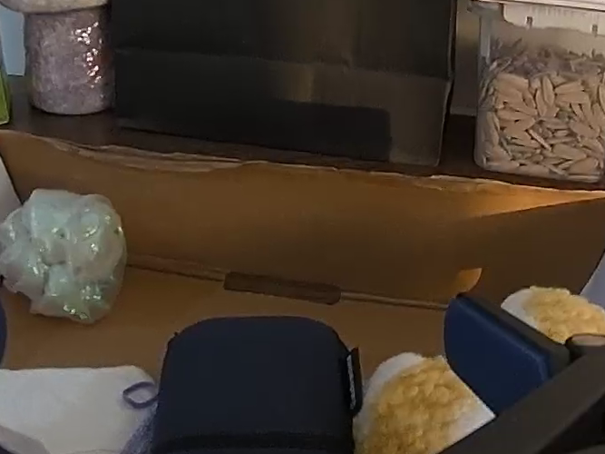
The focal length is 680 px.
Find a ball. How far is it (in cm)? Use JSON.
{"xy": [63, 255], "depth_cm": 29.8}
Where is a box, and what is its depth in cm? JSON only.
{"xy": [317, 201], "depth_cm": 30.7}
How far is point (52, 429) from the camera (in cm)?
23.2
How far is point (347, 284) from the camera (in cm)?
32.1
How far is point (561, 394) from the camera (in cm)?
7.2
